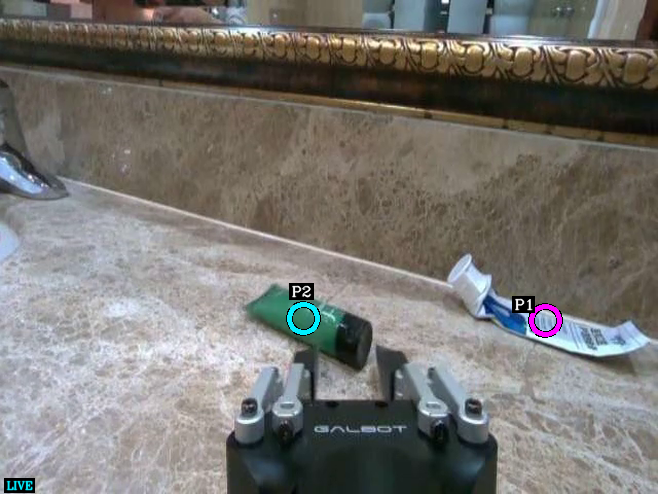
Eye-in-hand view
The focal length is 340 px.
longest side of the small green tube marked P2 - 9.3 cm
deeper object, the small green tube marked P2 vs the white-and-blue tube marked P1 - the white-and-blue tube
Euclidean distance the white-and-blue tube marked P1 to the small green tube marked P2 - 22.4 cm
